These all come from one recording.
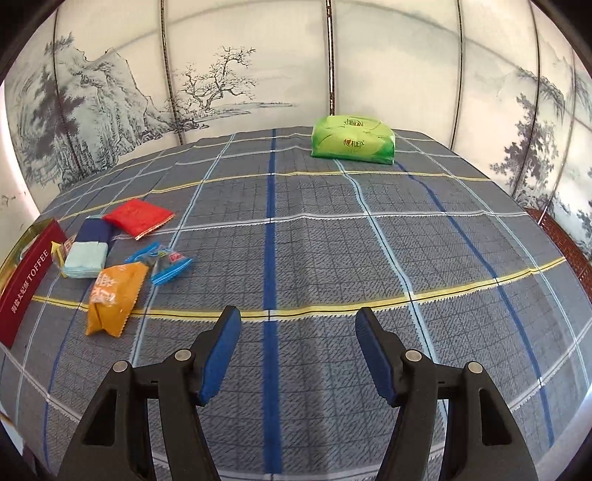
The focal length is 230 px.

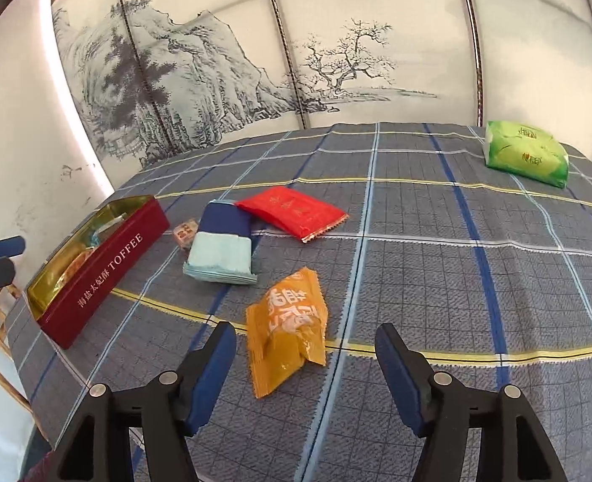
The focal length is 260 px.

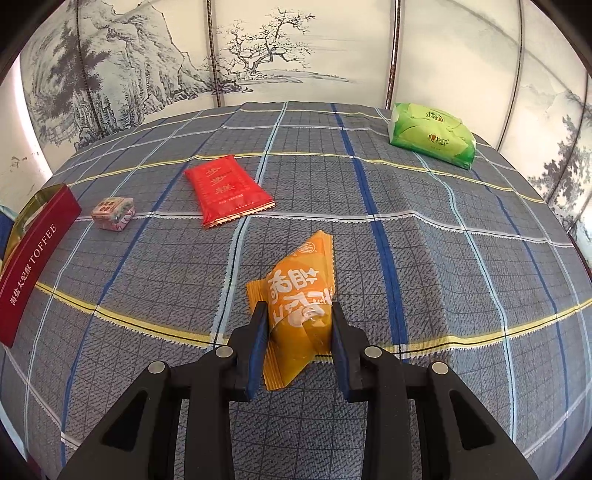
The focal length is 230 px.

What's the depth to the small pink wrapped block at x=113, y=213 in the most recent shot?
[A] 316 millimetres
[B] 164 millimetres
[B] 164 millimetres
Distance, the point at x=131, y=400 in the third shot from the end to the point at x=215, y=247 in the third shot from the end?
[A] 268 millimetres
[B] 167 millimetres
[B] 167 millimetres
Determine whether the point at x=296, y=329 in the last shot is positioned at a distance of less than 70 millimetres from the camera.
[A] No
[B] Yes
[A] No
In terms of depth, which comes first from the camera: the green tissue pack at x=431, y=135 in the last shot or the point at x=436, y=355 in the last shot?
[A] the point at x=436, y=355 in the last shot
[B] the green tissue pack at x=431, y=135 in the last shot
[A] the point at x=436, y=355 in the last shot
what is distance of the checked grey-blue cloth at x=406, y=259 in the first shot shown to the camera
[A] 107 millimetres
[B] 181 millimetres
[B] 181 millimetres
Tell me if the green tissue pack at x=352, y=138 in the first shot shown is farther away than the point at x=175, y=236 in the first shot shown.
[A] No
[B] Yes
[B] Yes
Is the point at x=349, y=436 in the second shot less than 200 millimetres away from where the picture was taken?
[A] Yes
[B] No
[A] Yes
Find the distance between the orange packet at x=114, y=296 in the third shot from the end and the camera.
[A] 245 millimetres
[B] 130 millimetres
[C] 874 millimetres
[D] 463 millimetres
[B] 130 millimetres
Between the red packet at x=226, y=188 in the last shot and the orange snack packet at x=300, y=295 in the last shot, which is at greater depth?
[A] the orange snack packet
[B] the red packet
[B] the red packet
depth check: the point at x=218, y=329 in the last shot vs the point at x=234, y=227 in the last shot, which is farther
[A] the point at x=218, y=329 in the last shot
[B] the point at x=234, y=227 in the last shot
[B] the point at x=234, y=227 in the last shot
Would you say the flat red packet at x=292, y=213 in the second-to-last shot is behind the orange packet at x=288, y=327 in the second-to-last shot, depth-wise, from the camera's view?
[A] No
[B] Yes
[B] Yes
